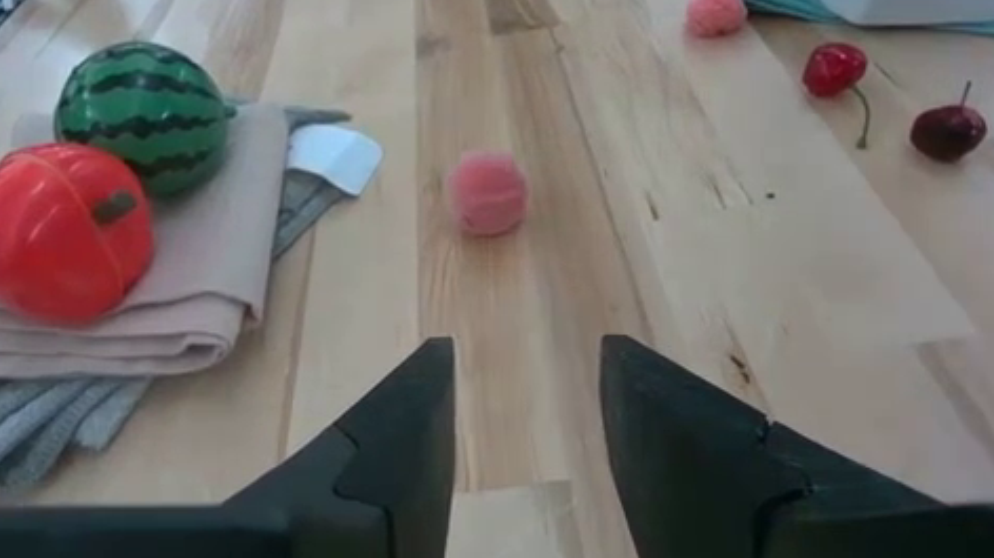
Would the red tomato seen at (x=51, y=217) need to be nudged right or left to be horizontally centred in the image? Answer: right
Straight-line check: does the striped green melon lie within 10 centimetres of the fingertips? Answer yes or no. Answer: no
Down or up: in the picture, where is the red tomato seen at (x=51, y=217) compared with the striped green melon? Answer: down
